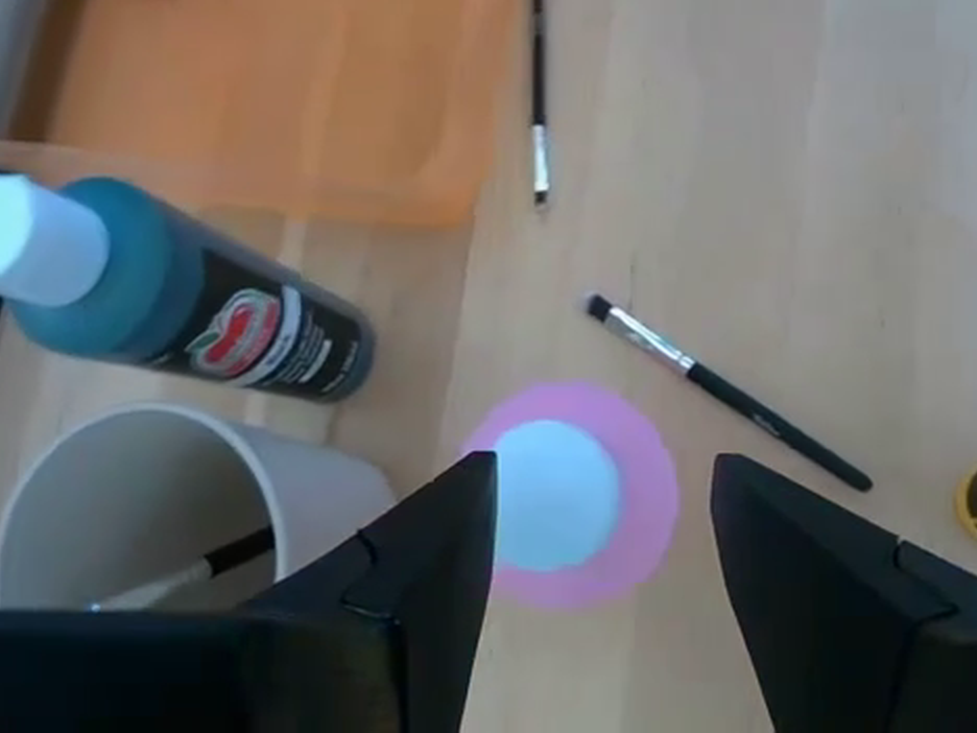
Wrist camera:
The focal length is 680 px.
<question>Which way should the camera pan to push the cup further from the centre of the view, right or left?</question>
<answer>right</answer>
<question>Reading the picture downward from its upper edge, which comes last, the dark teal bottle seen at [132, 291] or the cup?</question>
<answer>the cup</answer>
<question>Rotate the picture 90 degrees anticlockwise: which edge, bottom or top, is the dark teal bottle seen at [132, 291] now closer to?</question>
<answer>bottom</answer>
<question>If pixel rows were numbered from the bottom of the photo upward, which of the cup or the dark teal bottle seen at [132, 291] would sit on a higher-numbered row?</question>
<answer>the dark teal bottle</answer>
